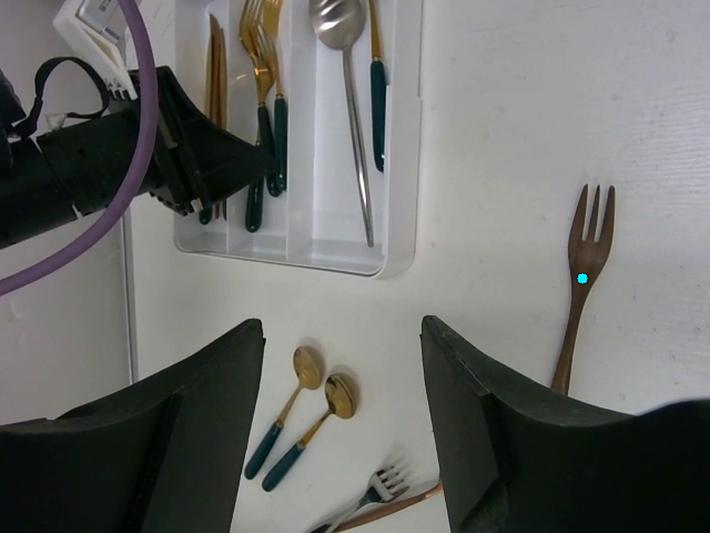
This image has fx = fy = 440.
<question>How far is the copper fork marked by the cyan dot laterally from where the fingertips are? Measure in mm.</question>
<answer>Close to 146 mm right.</answer>
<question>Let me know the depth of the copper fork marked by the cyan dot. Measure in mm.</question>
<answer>I'd say 271 mm.</answer>
